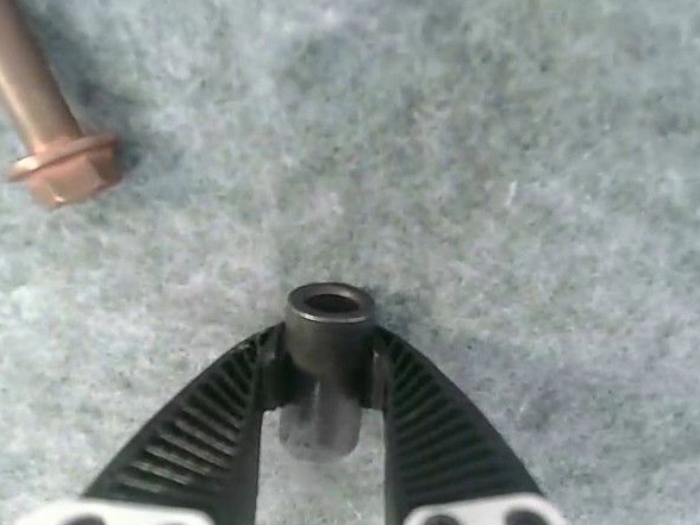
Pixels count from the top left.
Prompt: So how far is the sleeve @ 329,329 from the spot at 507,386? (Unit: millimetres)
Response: The distance is about 48 millimetres.

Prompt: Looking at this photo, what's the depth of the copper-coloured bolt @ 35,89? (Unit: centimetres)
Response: Looks like 9.0 centimetres.

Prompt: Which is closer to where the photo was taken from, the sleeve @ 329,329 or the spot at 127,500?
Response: It's the spot at 127,500.

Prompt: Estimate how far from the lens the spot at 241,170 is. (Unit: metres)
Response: It's 0.105 metres away.

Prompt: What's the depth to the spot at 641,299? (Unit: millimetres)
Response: The camera is 116 millimetres from the spot at 641,299.

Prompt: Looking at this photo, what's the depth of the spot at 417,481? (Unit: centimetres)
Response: Somewhere near 8.4 centimetres.

